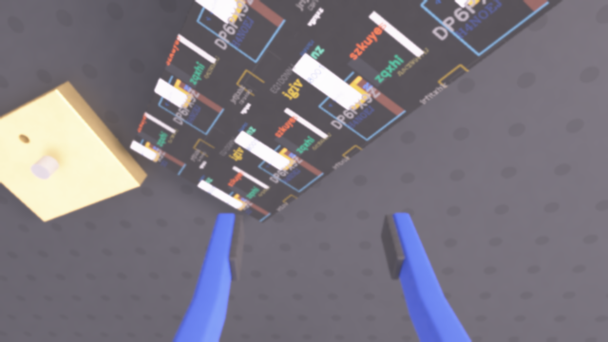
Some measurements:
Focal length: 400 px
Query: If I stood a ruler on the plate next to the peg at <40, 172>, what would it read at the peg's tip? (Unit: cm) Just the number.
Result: 1
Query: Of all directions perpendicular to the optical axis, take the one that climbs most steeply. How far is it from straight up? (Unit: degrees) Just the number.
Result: 53
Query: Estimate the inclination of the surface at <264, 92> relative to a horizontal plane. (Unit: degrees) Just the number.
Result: 17
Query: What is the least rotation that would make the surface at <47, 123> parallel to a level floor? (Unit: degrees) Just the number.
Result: 0
